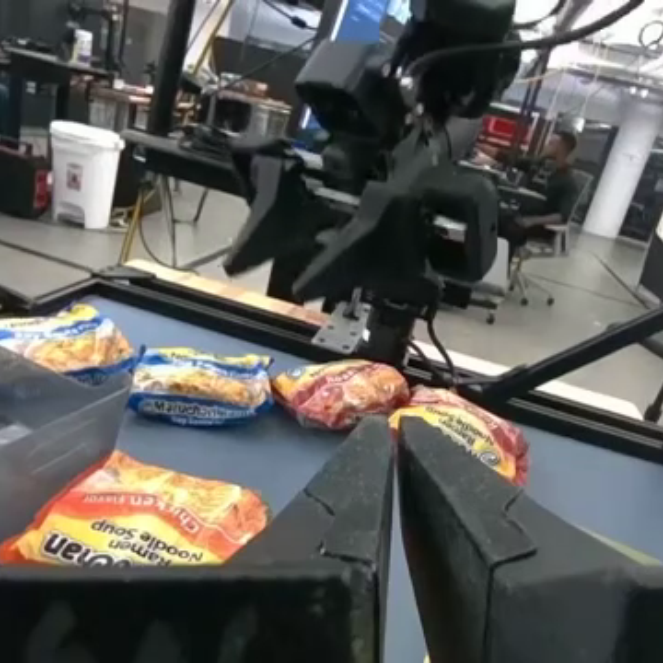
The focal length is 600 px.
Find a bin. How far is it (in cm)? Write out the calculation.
Position in the image: (87, 146)
Edges: (71, 220), (88, 126)
Size in the image = √((88 − 71)² + (220 − 126)²) = 96 px
Actual size ≈ 60.0 cm
Depth = focal length × actual size ÷ size in the image = 600 × 60.0 ÷ 96 = 375.0 cm
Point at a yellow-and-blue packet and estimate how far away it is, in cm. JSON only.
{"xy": [197, 387], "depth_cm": 51.7}
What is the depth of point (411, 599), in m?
0.389
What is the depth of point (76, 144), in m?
3.656
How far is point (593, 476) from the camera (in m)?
0.605
